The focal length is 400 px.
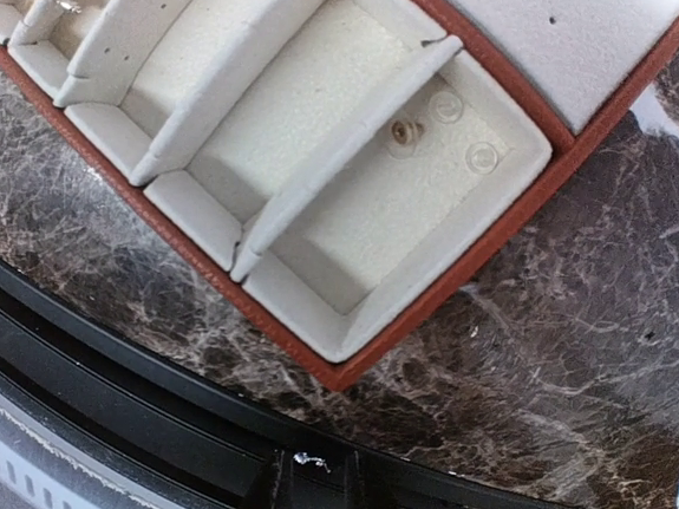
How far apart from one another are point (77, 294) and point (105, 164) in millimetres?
54

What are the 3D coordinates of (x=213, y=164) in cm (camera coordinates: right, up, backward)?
(-2.7, 1.9, -8.2)

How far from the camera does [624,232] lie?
8.2cm

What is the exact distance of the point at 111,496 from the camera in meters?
0.114

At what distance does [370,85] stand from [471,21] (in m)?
0.026

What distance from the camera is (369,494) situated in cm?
7.1

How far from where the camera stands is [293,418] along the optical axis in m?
0.102

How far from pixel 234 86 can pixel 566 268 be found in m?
0.083

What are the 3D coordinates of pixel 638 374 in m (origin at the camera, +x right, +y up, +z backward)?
(0.086, -0.034, -0.091)

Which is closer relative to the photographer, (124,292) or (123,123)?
(123,123)

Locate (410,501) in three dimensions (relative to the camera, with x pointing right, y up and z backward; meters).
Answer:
(0.023, -0.076, -0.108)

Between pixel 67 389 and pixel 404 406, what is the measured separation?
0.348ft

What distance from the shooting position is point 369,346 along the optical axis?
0.230 ft

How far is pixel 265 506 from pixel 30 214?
3.92 inches

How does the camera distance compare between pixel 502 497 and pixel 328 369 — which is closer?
pixel 328 369

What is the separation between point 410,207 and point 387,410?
52 millimetres

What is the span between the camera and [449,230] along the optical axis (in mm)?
72

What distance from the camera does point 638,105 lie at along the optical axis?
0.244 feet

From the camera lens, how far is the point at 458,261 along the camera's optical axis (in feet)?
0.213

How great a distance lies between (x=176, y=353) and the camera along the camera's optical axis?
99 mm
